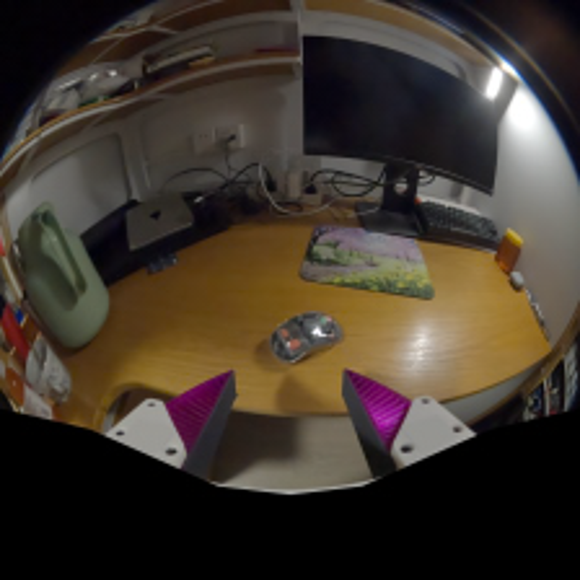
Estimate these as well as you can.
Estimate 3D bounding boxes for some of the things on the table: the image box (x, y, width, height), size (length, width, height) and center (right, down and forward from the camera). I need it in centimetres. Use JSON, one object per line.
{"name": "transparent computer mouse", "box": [269, 311, 75, 51], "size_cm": [9.6, 4.9, 3.4], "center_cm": [2.3, 6.4, 30.1]}

